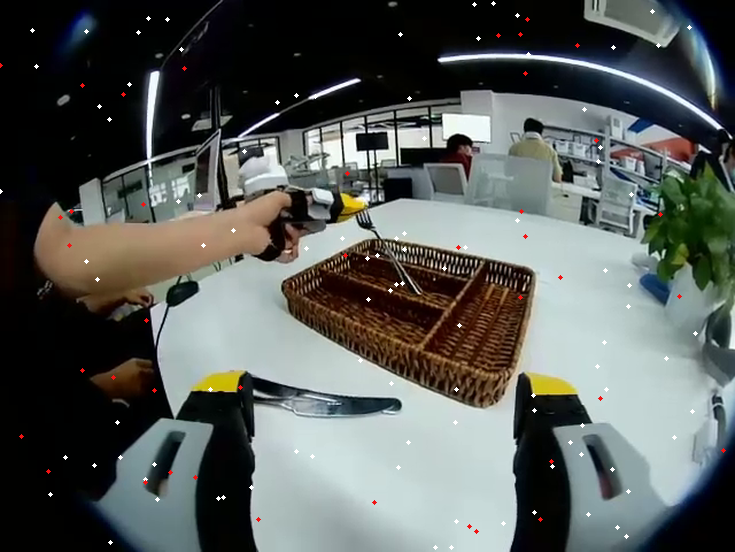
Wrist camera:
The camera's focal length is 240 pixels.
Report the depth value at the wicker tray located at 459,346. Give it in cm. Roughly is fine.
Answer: 29 cm.
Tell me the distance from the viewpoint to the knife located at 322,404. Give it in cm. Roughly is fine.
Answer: 22 cm.
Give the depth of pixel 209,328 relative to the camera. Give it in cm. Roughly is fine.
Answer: 34 cm.
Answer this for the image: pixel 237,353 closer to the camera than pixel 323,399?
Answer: No.
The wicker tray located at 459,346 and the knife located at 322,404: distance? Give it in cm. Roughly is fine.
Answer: 18 cm.
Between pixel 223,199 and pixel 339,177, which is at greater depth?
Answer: Pixel 339,177.
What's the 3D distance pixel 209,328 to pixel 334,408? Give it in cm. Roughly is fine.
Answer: 29 cm.
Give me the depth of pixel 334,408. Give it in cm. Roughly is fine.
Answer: 22 cm.
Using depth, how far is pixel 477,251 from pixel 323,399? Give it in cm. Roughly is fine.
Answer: 48 cm.
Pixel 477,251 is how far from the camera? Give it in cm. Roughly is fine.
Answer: 56 cm.
